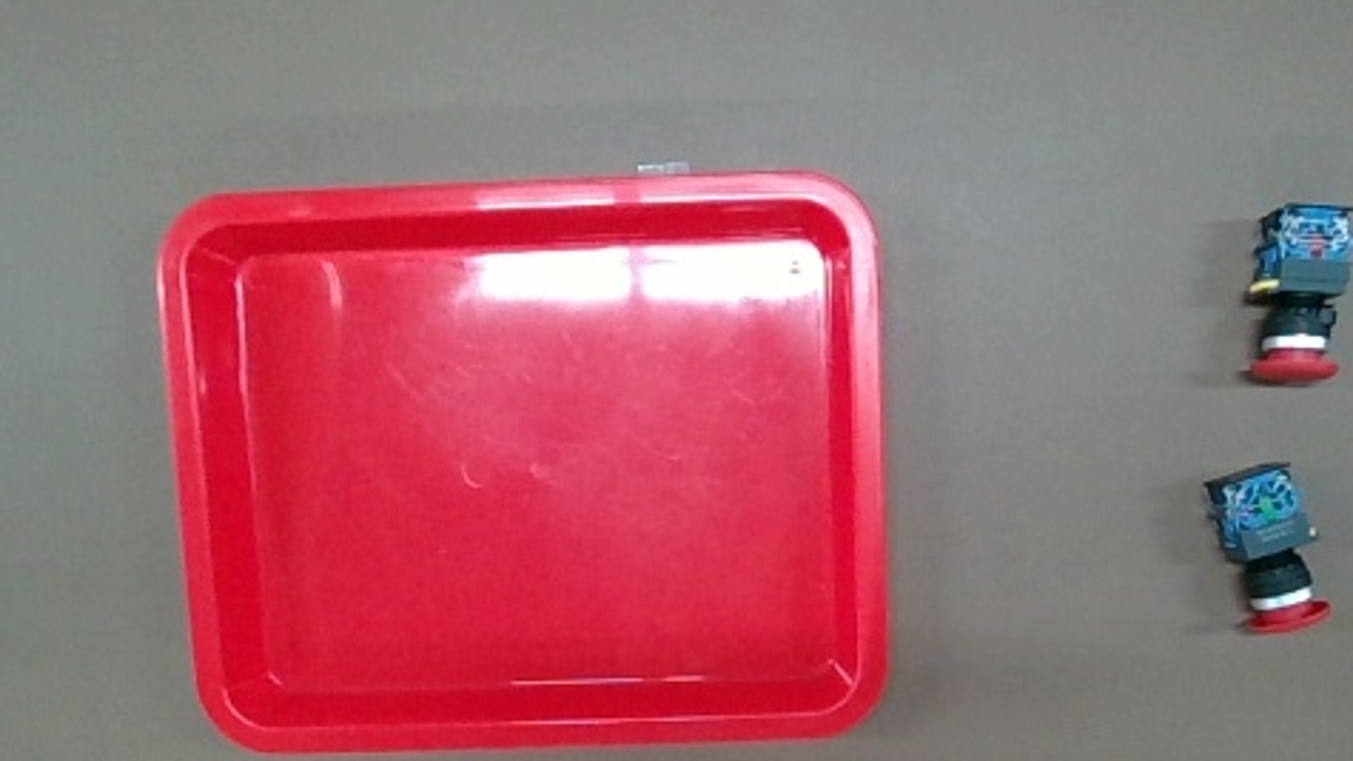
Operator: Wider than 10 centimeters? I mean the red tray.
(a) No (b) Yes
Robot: (b) Yes
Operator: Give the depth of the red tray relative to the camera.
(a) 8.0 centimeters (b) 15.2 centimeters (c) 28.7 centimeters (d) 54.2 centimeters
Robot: (d) 54.2 centimeters
